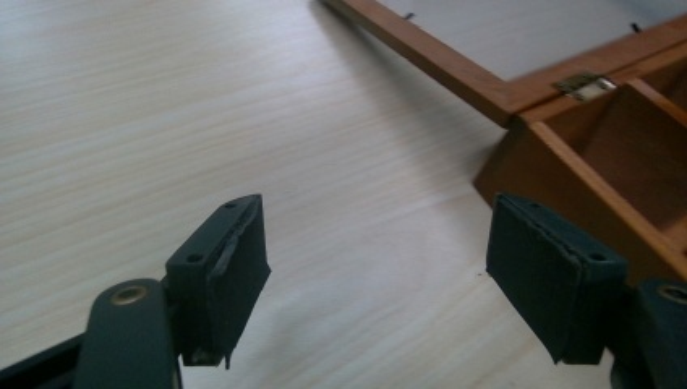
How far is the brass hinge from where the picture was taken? ~156 millimetres
